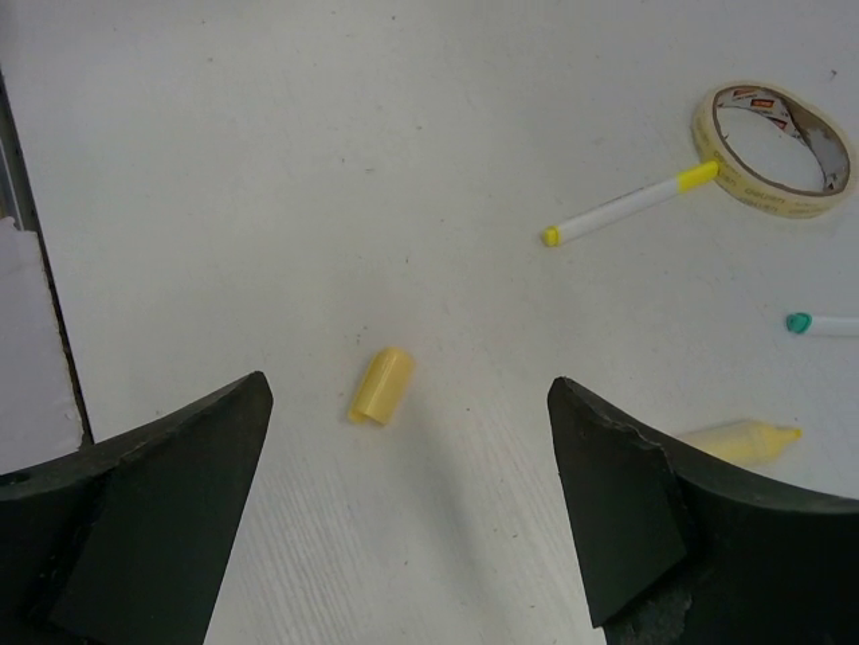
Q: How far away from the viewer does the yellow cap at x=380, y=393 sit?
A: 27.9 cm.
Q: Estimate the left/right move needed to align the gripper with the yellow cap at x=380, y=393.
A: Left 2.0 cm.
